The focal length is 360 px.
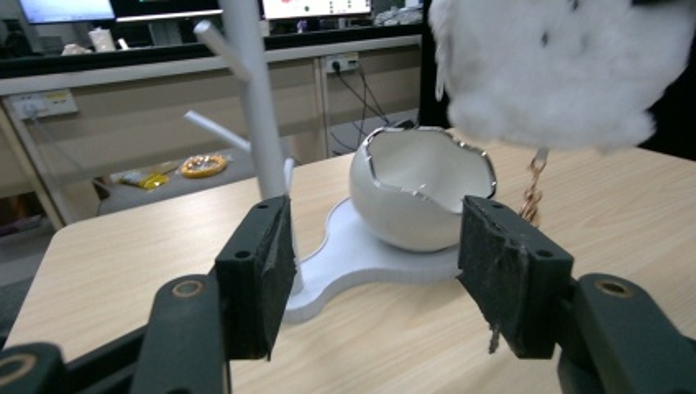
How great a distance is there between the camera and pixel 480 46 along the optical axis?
17.1 cm

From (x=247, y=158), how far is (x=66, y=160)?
115.2cm

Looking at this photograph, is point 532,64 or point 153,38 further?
point 153,38

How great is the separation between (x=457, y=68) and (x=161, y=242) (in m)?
0.367

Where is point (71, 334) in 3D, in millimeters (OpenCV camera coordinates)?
(-227, 112, 290)

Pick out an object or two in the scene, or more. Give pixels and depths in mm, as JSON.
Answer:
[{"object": "pouch", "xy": [557, 66], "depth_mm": 184}]

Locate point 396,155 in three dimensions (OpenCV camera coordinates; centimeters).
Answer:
(4.9, -4.2, 35.9)

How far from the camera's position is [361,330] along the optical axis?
275mm

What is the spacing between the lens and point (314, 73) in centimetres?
163.3

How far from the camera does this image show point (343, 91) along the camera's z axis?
172.3cm

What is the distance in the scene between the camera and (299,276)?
0.298 metres

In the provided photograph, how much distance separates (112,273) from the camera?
35.8cm

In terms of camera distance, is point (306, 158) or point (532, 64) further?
point (306, 158)

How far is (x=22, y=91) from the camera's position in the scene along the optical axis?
1203 mm

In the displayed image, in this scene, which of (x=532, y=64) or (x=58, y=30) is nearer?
(x=532, y=64)

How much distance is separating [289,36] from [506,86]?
3.359 feet

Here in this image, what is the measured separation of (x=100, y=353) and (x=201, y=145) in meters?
1.626

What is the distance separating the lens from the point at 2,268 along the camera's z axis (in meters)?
1.462
